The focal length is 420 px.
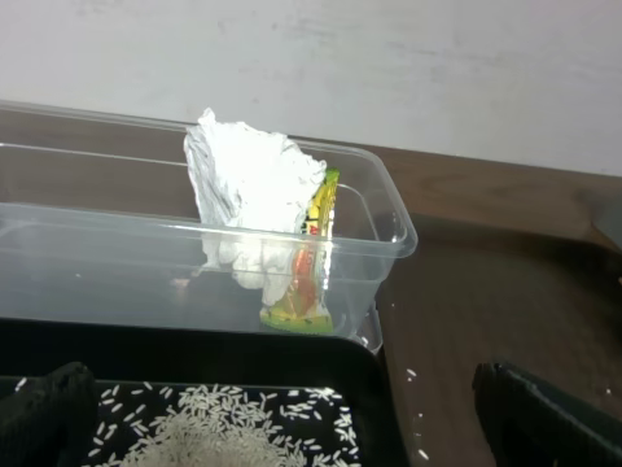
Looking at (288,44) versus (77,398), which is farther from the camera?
(288,44)

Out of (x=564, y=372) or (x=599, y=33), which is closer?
(x=564, y=372)

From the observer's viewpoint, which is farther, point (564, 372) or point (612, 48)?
point (612, 48)

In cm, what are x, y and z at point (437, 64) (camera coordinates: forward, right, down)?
(57.0, 16.7, -22.5)

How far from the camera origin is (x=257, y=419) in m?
0.249

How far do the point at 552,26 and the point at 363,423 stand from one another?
561mm

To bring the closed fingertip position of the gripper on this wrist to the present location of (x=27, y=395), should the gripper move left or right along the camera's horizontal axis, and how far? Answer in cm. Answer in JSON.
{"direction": "left", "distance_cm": 4.4}

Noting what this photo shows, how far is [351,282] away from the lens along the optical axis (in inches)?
10.52

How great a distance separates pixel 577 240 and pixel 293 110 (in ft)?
1.248

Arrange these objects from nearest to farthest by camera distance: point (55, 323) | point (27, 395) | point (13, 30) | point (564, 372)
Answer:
point (27, 395) → point (55, 323) → point (564, 372) → point (13, 30)

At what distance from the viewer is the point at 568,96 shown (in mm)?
617

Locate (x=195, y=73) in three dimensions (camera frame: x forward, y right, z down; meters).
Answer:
(0.541, -0.153, -0.210)

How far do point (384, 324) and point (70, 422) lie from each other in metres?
0.275

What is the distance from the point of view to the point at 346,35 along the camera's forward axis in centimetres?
53.7

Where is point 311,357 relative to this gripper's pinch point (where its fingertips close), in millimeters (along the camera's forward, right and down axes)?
(173, 7, 45)

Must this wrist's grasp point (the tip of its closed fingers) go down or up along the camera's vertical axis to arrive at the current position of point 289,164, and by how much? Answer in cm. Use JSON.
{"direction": "up", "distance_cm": 8.6}

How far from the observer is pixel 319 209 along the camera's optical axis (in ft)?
1.053

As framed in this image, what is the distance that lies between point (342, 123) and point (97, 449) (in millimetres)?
498

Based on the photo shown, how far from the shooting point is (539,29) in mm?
560

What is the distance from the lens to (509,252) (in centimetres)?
45.7

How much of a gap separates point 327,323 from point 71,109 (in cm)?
48.1

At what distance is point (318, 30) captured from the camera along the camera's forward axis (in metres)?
0.530

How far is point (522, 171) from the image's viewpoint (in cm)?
65.0

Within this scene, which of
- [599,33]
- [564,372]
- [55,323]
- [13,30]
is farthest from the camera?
[599,33]

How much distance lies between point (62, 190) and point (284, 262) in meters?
0.223

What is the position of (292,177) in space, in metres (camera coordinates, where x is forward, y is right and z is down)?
(0.318, -0.015, -0.042)

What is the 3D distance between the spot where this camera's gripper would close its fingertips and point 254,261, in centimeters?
15.7
